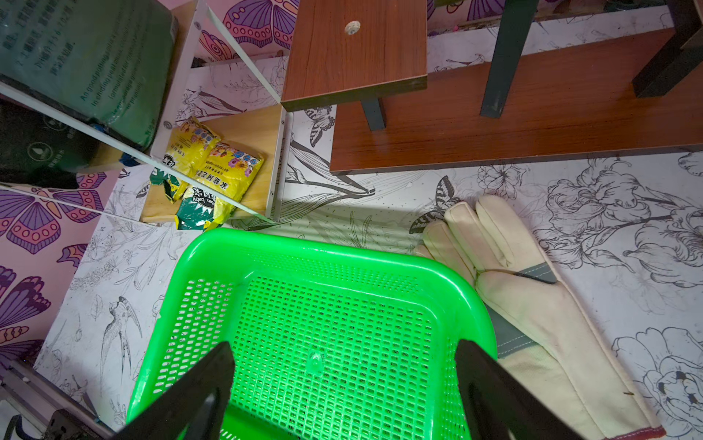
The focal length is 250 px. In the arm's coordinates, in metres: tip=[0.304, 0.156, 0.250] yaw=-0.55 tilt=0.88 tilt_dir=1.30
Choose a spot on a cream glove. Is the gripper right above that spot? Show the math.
Cream glove: pixel (533, 305)
Where the gripper would land: (407, 330)
Offset right in the image ~ 0.133 m
Offset up in the image ~ 0.026 m
Image right, in the arm's axes = (cos(yaw), sin(yaw)) = (cos(-0.55), sin(-0.55)) = (0.853, -0.523)
Image up, in the arm's axes = (-sin(yaw), cos(yaw)) = (0.523, 0.853)
Move = offset right * image right + offset up * image up = 0.133 * (0.853, -0.523) + 0.026 * (0.523, 0.853) = (0.127, -0.047) m
Goal = tip + move = (0.304, 0.156) + (0.127, -0.047) = (0.431, 0.109) m
Length of the move = sqrt(0.127**2 + (-0.047)**2) = 0.135 m
Lined up (within 0.02 m)? 0.135 >= 0.02, so no
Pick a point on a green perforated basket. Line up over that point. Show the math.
Green perforated basket: pixel (304, 243)
Where the gripper would land: (407, 330)
Offset right in the image ~ -0.095 m
Offset up in the image ~ 0.084 m
Image right, in the arm's axes = (cos(yaw), sin(yaw)) = (cos(-0.55), sin(-0.55)) = (0.853, -0.523)
Image up, in the arm's axes = (-sin(yaw), cos(yaw)) = (0.523, 0.853)
Move = offset right * image right + offset up * image up = -0.095 * (0.853, -0.523) + 0.084 * (0.523, 0.853) = (-0.037, 0.121) m
Goal = tip + move = (0.304, 0.156) + (-0.037, 0.121) = (0.267, 0.277) m
Length of the move = sqrt((-0.037)**2 + 0.121**2) = 0.127 m
Lined up already (within 0.02 m)? 0.127 >= 0.02, so no
